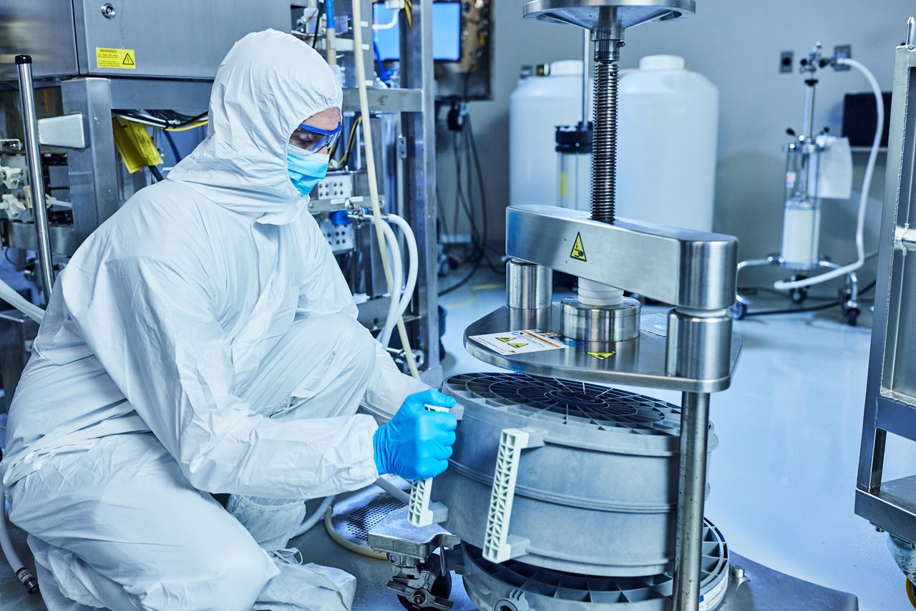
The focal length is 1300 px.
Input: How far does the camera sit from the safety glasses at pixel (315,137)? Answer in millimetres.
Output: Roughly 2901 mm.
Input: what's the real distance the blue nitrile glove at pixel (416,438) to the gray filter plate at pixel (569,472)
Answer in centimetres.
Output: It comes to 30.6 cm.
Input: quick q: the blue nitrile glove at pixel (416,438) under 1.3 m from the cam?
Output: No.
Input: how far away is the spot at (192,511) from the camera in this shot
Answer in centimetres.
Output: 271.2 cm or so.
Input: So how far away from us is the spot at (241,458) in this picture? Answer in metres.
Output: The camera is 2.588 m from the spot at (241,458).
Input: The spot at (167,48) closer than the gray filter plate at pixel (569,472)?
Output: No.
